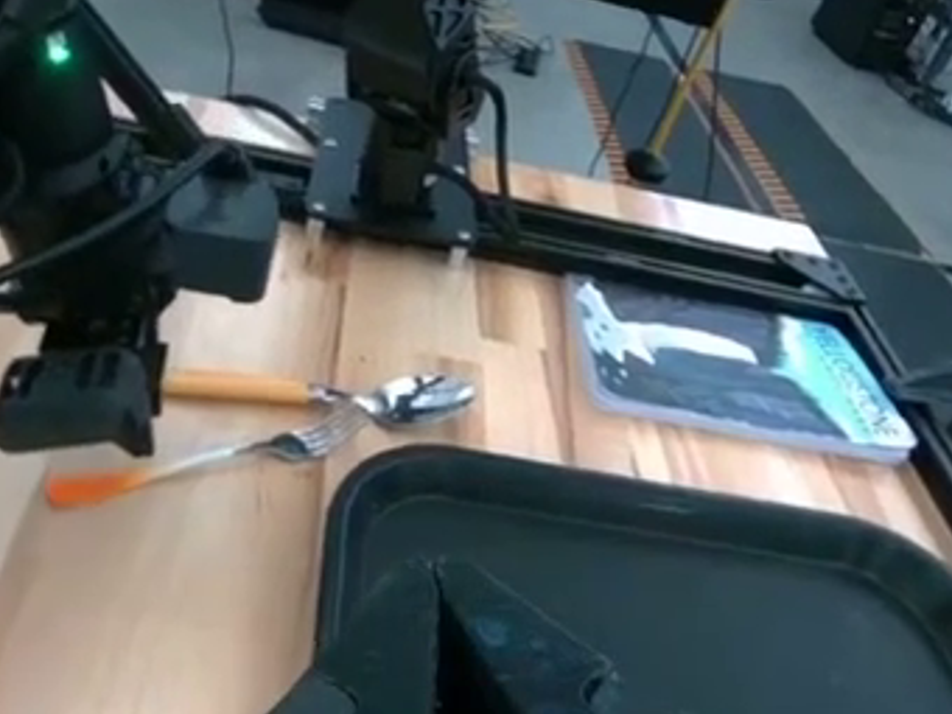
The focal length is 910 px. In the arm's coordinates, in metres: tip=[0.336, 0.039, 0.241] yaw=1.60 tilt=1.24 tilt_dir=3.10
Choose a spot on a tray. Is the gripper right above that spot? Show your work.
Tray: at (667, 555)
Where the gripper would land: below the picture
Gap right in the picture: about 0.220 m
Gap up in the picture: about 0.274 m
Picture right, in the arm's axes = (cos(yaw), sin(yaw)) = (cos(1.60), sin(1.60)) = (-0.029, 1.000)
Picture up, in the arm's axes = (-sin(yaw), cos(yaw)) = (-1.000, -0.029)
Move = gap right * picture right + gap up * picture up = 0.220 * (-0.029, 1.000) + 0.274 * (-1.000, -0.029) = (-0.280, 0.212) m
New position = tip + move = (0.336, 0.039) + (-0.280, 0.212) = (0.056, 0.251) m
Distance to move = sqrt((-0.280)^2 + 0.212^2) = 0.351 m
Lined up (within 0.02 m)? 0.351 >= 0.02, so no
